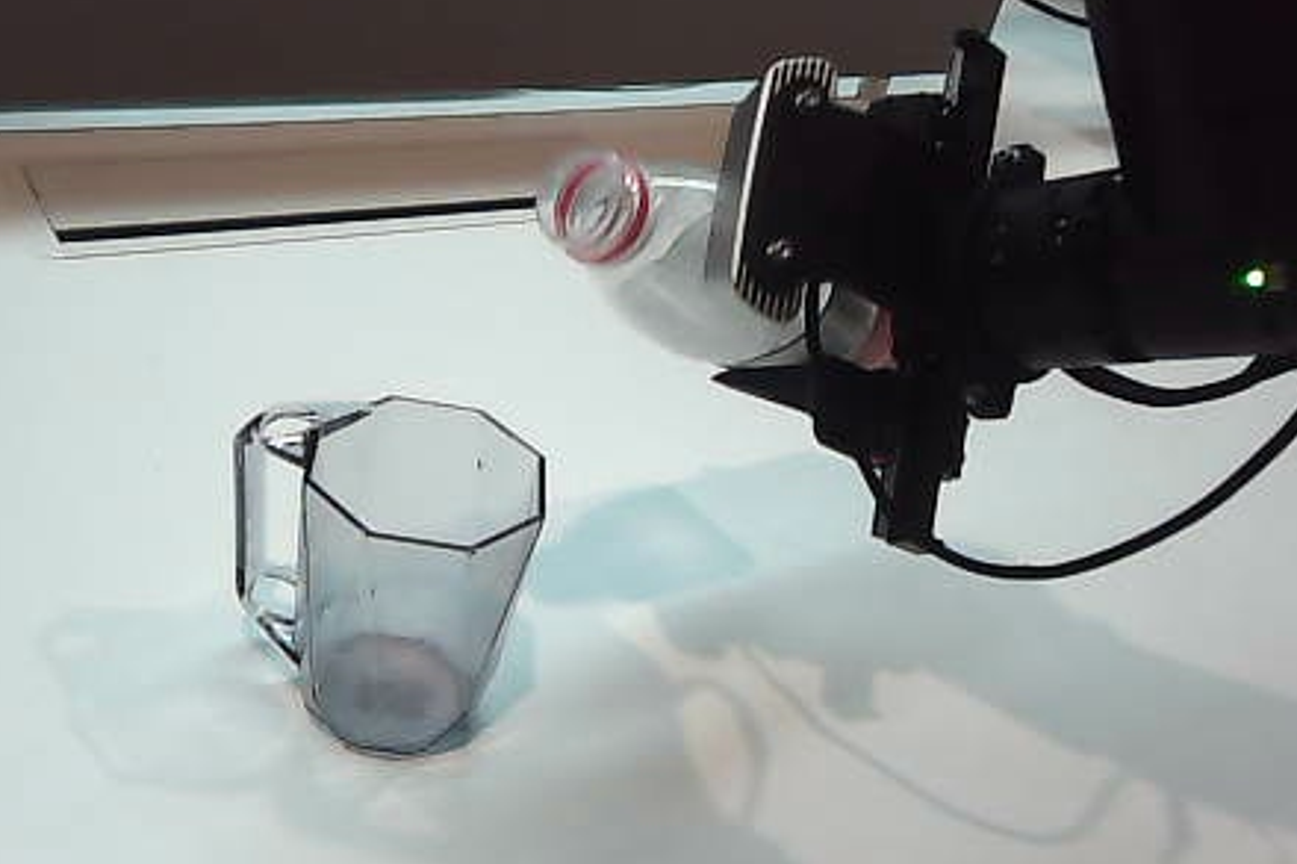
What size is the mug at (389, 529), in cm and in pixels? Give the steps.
True size ≈ 12.4 cm
Edges: (389, 396), (389, 753)
Apparent size = 753 - 396 = 357 px
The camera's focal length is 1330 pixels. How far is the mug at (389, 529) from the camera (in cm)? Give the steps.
Distance from the camera = focal length * true size / apparent size = 1330 * 12.4 / 357 = 46.2 cm
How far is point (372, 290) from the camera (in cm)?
73.4
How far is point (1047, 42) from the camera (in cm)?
134.6
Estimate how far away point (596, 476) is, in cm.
62.3
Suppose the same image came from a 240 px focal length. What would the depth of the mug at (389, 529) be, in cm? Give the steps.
Distance from the camera = focal length * true size / apparent size = 240 * 12.4 / 357 = 8.3 cm
